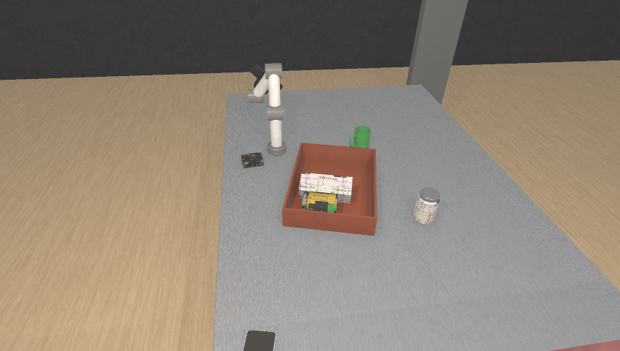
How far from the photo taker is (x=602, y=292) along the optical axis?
1022 mm

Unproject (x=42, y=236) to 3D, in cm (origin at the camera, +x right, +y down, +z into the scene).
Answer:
(-155.1, 35.4, 211.8)

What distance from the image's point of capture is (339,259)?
109.7cm

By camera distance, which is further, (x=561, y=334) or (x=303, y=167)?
(x=303, y=167)

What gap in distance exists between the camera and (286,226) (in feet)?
3.948

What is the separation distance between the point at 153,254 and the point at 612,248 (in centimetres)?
263.4

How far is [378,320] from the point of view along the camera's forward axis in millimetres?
942

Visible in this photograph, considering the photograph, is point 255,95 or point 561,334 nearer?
point 561,334

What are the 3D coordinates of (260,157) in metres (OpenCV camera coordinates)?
(-0.199, -0.072, 1.473)

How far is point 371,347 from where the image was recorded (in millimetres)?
885

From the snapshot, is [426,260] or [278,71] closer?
[426,260]

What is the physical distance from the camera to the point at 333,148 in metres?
1.461

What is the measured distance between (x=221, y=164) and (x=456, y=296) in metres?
2.051

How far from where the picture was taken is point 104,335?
165.4 centimetres

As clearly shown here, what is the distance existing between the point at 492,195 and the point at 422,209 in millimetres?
352

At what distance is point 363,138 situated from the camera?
1525 mm

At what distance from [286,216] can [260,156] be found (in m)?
0.392
